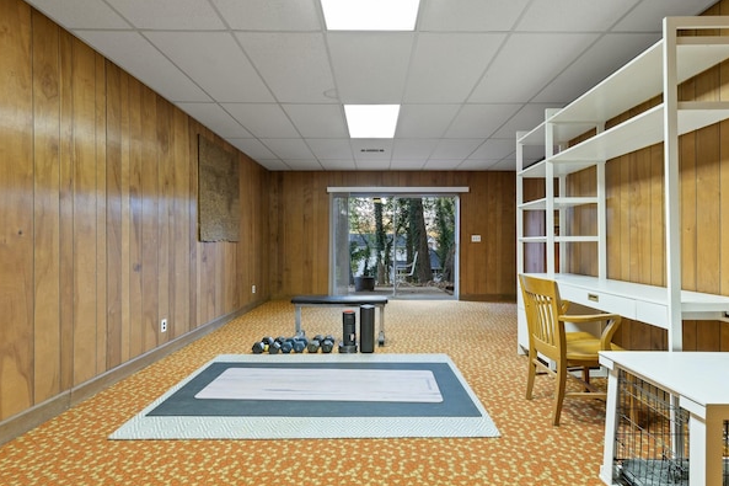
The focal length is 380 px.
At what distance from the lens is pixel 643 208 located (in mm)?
2769

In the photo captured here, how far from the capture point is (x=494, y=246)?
708 centimetres

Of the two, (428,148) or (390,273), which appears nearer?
(428,148)

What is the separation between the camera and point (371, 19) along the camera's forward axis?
224cm

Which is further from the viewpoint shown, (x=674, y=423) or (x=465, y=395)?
(x=465, y=395)

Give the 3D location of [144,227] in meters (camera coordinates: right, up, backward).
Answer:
(-1.87, 0.14, -3.25)

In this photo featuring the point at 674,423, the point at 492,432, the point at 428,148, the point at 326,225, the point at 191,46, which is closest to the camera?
the point at 674,423

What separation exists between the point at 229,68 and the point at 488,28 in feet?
6.17

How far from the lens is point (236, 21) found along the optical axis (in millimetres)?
2263

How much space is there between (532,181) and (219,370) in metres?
6.26

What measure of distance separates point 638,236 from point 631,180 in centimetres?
45

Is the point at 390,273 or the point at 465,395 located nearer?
the point at 465,395

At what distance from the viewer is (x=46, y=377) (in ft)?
7.47

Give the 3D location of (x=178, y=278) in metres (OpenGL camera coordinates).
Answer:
(-1.88, -0.36, -3.85)

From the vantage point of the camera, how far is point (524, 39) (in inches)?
96.5

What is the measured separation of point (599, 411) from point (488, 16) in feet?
8.31

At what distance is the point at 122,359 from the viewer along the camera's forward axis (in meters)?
2.97

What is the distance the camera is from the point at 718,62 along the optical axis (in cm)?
204

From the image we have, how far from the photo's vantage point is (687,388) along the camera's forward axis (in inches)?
45.8

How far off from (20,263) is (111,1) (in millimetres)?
1528

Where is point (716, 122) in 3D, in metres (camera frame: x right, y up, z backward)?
(1.97, 0.68, -2.08)

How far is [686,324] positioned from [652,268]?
0.56 m

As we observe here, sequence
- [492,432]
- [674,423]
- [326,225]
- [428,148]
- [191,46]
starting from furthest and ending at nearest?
[326,225] > [428,148] > [191,46] > [492,432] > [674,423]
